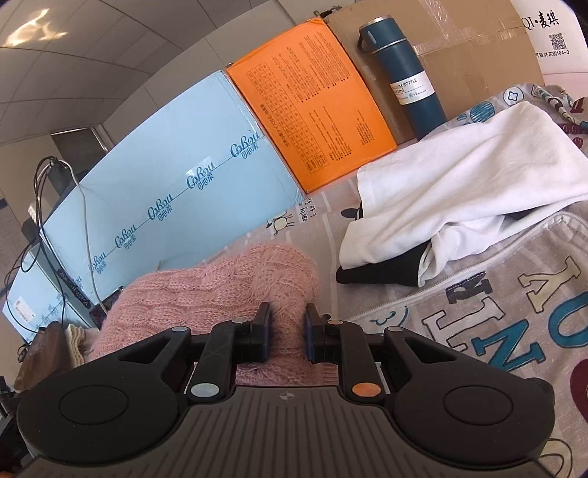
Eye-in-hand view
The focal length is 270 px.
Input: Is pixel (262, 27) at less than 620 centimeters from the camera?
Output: Yes.
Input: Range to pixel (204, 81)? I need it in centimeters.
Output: ~36.3 centimeters.
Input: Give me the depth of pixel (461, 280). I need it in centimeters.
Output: ~15.0 centimeters.
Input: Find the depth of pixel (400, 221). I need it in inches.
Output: ~7.7 inches.
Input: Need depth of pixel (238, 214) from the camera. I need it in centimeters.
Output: ~44.4 centimeters.
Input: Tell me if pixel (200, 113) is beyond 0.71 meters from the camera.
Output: No.
